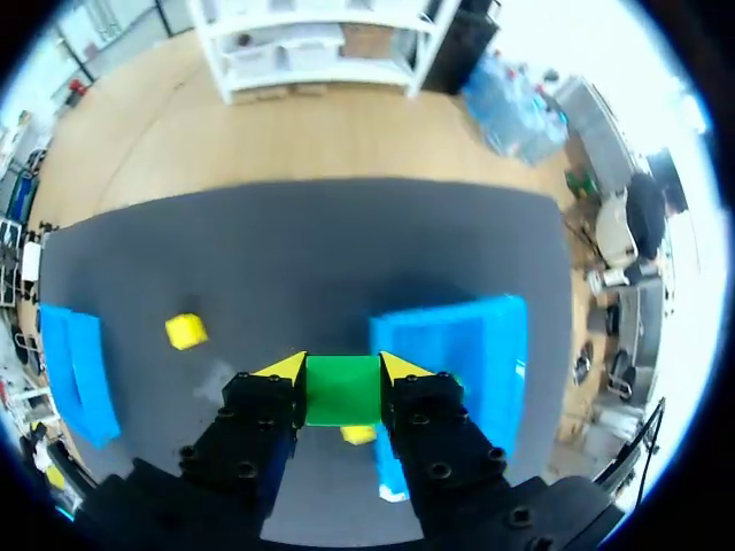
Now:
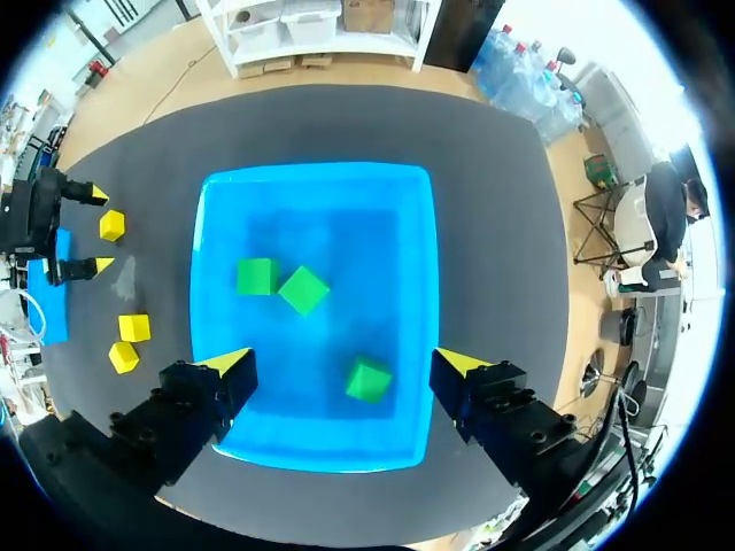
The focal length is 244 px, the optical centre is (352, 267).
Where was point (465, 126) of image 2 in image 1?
[518, 222]
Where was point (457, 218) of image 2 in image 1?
hidden
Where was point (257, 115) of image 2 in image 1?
[357, 213]
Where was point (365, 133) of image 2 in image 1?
[458, 241]
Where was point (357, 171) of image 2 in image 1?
[493, 311]
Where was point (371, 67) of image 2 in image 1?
[367, 94]
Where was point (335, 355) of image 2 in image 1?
hidden
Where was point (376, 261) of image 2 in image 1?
[475, 349]
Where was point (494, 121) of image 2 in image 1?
[534, 209]
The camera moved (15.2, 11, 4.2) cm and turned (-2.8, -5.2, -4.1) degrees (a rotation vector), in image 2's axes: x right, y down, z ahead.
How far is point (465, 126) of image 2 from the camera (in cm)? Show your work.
Same point in image 1: (518, 222)
Lens distortion: too large to triangulate
Estimated depth ≈ 24.2 cm
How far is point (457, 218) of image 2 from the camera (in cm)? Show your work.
Same point in image 1: hidden, so can't triangulate
Estimated depth ≈ 22.9 cm
